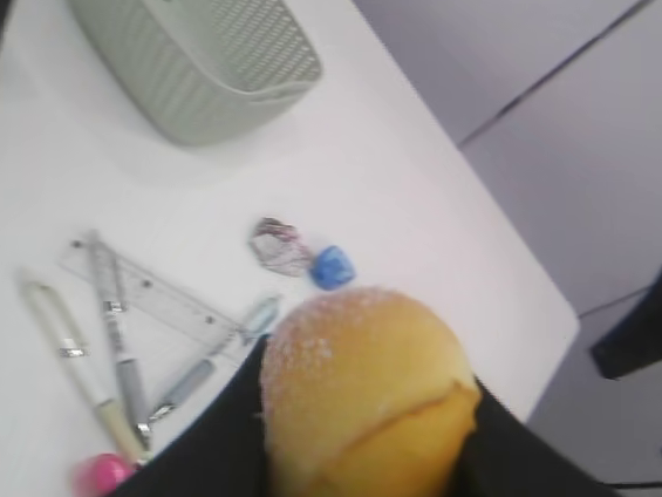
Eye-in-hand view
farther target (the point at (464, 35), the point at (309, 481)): point at (464, 35)
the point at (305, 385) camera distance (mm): 78
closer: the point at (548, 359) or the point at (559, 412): point at (548, 359)
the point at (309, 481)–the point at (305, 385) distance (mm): 12
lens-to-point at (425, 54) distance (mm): 1006
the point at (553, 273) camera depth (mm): 1054
